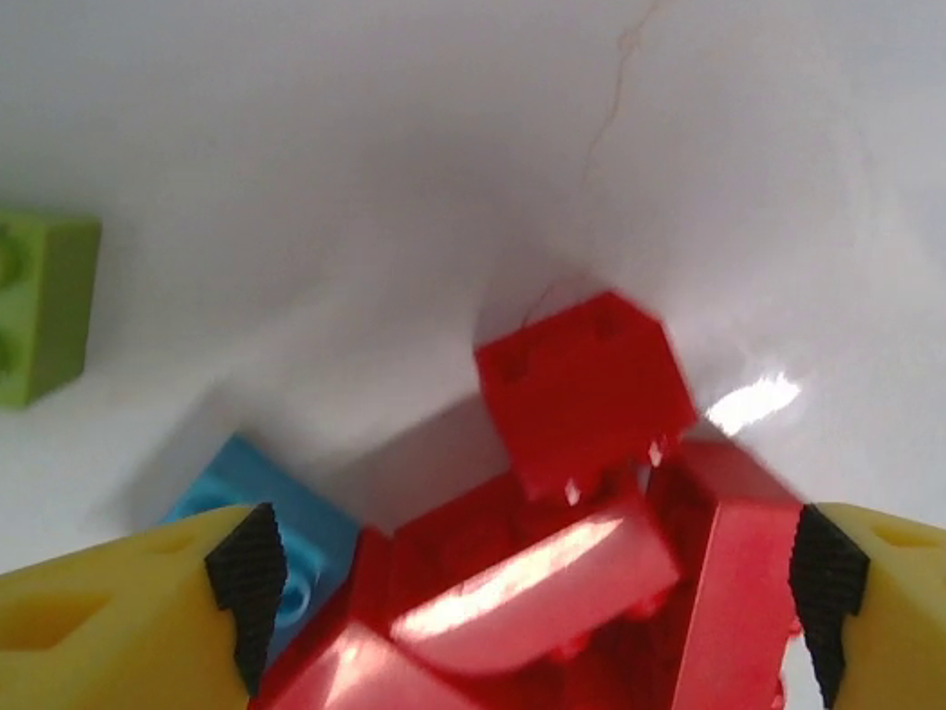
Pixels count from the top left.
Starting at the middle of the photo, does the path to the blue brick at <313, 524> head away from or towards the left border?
towards
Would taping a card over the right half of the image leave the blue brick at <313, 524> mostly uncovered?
yes
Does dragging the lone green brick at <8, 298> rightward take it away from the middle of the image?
no
